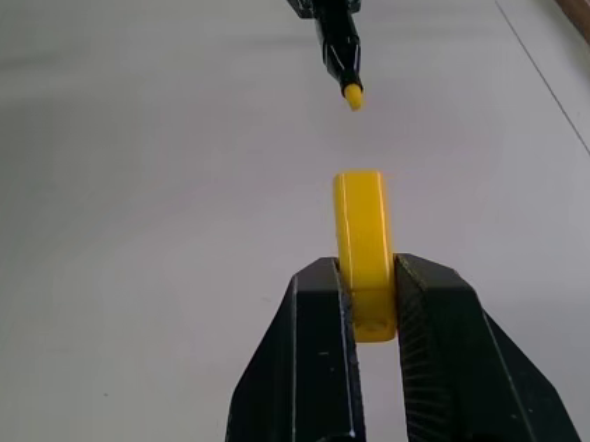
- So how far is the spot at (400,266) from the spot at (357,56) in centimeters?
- Roughly 9.8 cm
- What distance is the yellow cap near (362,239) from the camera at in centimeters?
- Roughly 9.8 cm
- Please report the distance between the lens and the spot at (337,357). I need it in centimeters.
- Roughly 6.7 cm
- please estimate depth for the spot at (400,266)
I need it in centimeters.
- Roughly 9.3 cm
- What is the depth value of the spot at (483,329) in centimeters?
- Roughly 7.1 cm
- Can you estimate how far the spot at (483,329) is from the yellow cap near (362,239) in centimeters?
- Roughly 3.2 cm
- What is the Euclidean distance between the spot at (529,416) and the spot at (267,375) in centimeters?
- Roughly 3.1 cm
